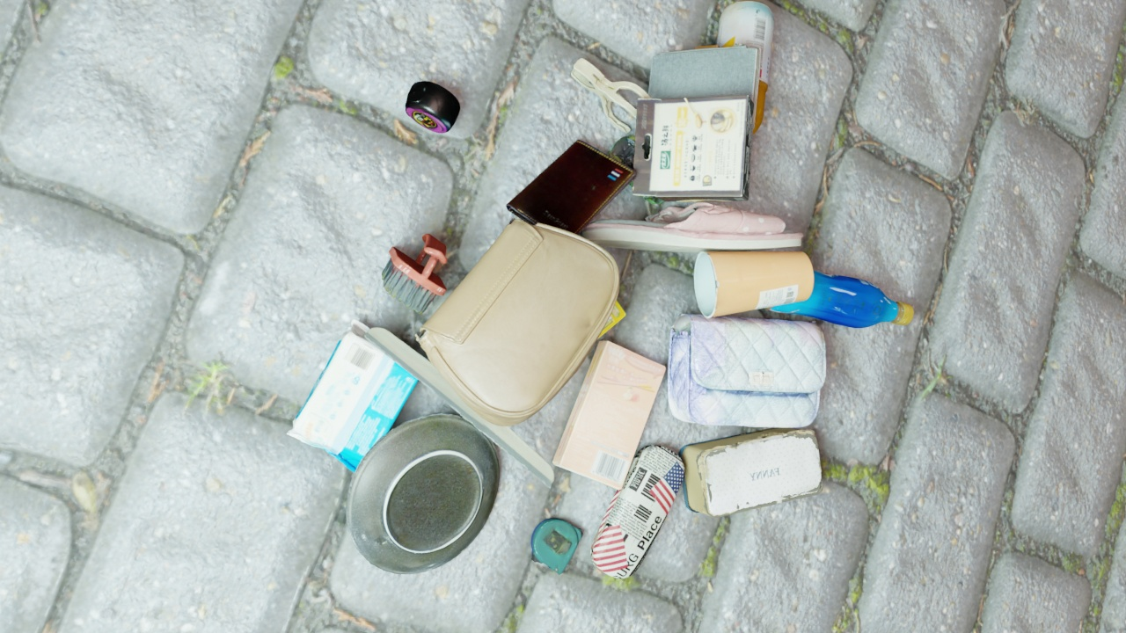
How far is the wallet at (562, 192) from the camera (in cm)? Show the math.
Opposite edges: (533, 225), (605, 154)
True span ≈ 11.6 cm
Apparent span = √((605 - 533)² + (225 - 154)²) = 101 px
Focal length ≈ 810 px
Depth = focal length · true span / apparent span = 810 · 11.6 / 101 = 93.0 cm
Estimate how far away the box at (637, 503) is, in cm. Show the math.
Opposite edges: (670, 450), (603, 574)
True span ≈ 16.6 cm
Apparent span = √((670 - 603)² + (574 - 450)²) = 141 px
Depth = focal length · true span / apparent span = 810 · 16.6 / 141 = 95.4 cm
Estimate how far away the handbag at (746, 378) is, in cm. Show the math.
Opposite edges: (667, 371), (825, 371)
True span ≈ 19.4 cm
Apparent span = 825 - 667 = 158 px
Depth = focal length · true span / apparent span = 810 · 19.4 / 158 = 99.5 cm
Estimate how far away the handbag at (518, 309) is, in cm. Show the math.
Opposite edges: (597, 244), (465, 402)
True span ≈ 20.7 cm
Apparent span = √((597 - 465)² + (402 - 244)²) = 206 px
Depth = focal length · true span / apparent span = 810 · 20.7 / 206 = 81.4 cm
